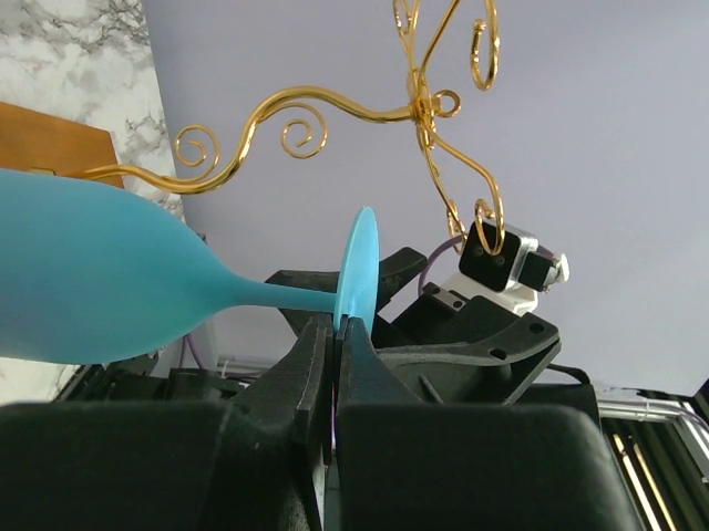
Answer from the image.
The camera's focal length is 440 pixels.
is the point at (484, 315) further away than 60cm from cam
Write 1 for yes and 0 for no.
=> 0
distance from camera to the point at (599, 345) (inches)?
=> Approx. 30.8in.
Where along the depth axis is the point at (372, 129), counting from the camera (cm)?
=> Approx. 60.0cm.
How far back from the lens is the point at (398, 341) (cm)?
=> Approx. 27.2cm.
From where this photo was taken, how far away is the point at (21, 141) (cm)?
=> Approx. 35.2cm.
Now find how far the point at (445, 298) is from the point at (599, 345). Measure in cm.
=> Approx. 63.3cm.
